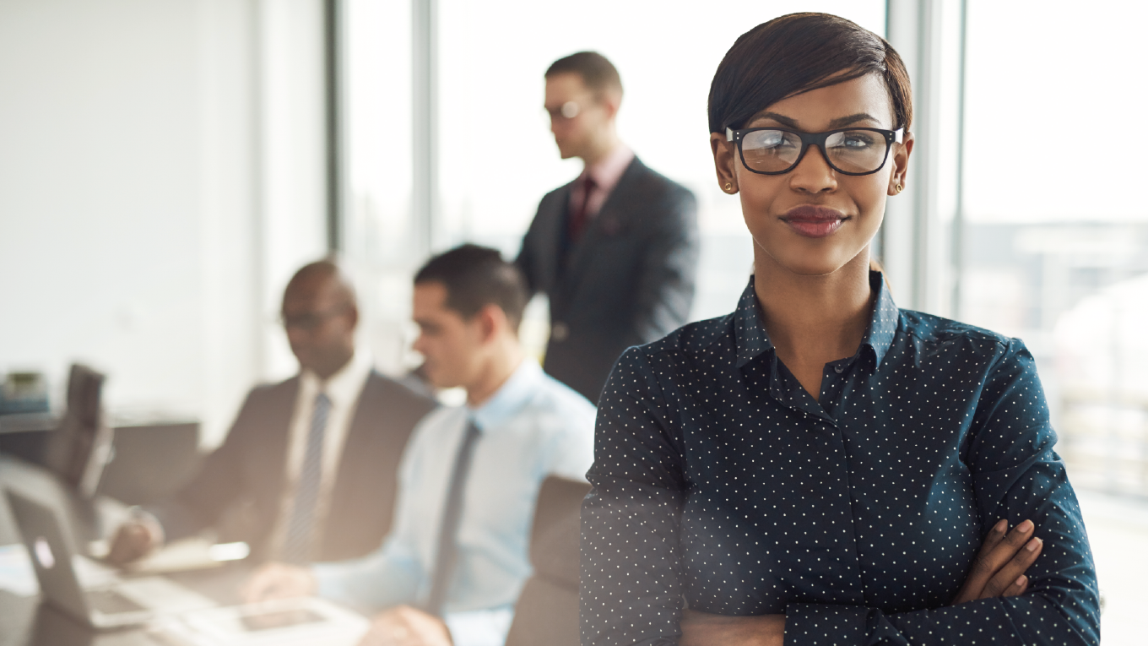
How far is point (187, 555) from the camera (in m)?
2.24
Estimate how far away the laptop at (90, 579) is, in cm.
181.9
